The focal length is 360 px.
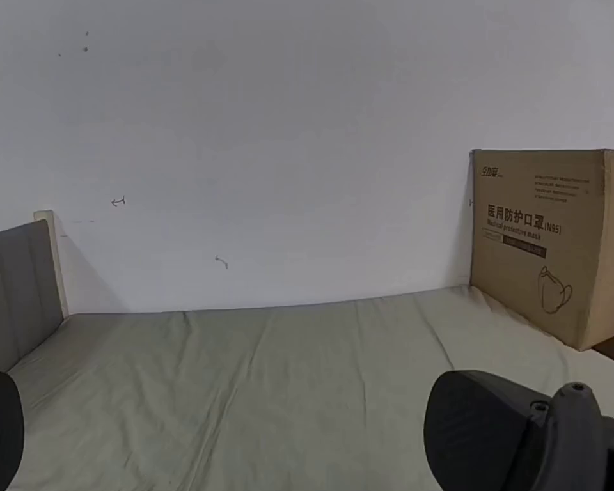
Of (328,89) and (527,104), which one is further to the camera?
(527,104)

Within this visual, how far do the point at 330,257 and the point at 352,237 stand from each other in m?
0.099

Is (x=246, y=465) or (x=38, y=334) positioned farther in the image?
(x=38, y=334)

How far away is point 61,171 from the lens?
1.012m

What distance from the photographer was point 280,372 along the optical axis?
822 mm

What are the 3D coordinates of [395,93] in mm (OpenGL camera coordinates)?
(322, 506, -1169)

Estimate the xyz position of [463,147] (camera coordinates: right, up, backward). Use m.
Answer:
(0.588, 0.339, -1.250)

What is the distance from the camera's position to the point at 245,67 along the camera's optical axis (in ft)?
3.484

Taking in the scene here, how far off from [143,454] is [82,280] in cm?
80.8

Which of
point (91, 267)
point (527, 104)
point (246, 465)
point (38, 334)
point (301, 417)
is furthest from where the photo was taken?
point (527, 104)

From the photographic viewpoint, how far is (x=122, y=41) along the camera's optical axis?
0.963 metres

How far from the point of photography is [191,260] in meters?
1.157

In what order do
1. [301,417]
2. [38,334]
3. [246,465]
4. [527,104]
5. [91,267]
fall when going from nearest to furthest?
[246,465], [301,417], [38,334], [91,267], [527,104]

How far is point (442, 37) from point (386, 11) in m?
0.231

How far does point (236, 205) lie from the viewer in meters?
1.148

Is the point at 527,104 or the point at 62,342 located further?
the point at 527,104

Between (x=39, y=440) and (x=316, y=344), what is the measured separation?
0.695 meters

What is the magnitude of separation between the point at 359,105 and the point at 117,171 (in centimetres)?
83.7

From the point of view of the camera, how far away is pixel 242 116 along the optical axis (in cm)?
109.3

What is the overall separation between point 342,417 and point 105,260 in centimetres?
91.4

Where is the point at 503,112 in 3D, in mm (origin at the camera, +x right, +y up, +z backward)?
(788, 477, -1247)

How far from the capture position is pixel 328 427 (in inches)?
24.91

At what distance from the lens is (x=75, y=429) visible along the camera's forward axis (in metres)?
0.549
